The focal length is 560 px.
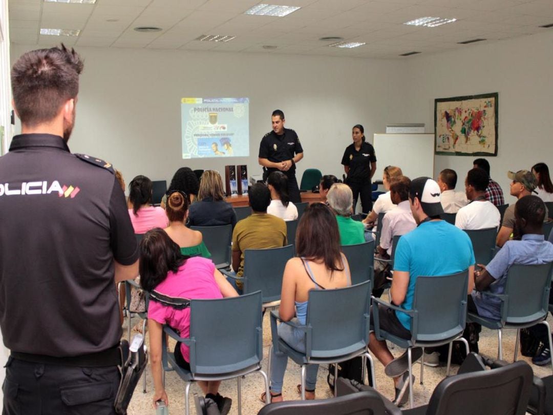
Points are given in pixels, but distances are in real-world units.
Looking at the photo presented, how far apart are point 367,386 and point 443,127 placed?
10133mm

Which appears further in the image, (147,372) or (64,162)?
(147,372)

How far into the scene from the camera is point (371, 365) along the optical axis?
2990 millimetres

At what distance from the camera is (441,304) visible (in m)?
3.19

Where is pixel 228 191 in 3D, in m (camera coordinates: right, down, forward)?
(-0.72, -0.23, 8.33)

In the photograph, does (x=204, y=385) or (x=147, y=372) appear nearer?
(x=204, y=385)

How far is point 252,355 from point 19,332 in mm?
1616

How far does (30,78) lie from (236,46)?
9.03 meters

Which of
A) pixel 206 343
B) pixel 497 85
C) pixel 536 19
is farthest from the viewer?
pixel 497 85

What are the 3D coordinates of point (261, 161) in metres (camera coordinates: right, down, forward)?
(-0.21, -0.63, 7.61)

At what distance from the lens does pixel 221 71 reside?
10.6 m

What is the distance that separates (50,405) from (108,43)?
8793mm

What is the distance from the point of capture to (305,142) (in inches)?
452

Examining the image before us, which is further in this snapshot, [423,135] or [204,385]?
[423,135]

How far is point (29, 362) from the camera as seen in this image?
147 cm

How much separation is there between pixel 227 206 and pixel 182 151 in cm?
574

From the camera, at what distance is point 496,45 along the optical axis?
9828 mm

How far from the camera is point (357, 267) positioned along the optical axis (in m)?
4.13

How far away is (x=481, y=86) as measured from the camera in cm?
1024

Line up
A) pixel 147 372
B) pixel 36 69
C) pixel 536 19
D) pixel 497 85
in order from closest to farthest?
1. pixel 36 69
2. pixel 147 372
3. pixel 536 19
4. pixel 497 85

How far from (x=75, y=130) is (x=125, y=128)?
913mm

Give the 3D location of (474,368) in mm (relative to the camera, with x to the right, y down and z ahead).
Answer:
(792, 644, 2225)

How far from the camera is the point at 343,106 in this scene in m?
11.8
